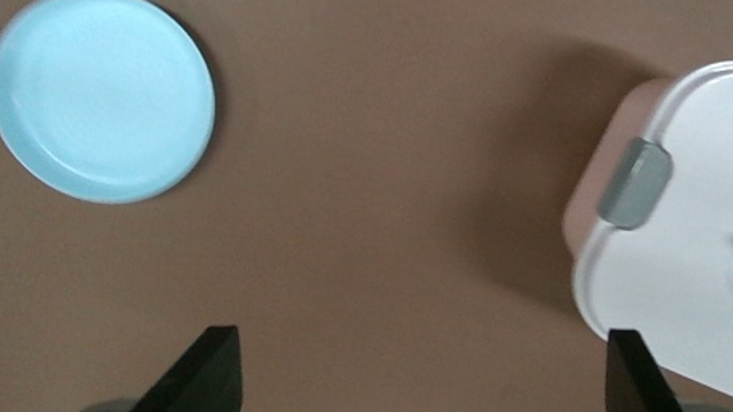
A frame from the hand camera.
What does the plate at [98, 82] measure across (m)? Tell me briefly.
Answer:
About 0.190 metres, judging by the image.
